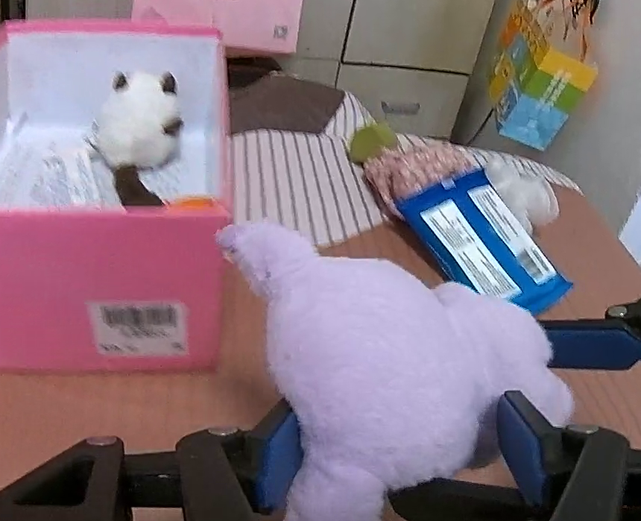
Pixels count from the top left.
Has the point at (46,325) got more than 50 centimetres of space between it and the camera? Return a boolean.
false
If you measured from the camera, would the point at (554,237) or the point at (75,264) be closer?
the point at (75,264)
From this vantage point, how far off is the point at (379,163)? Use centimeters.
45.9 centimetres
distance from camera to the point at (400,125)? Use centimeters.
133.4 centimetres
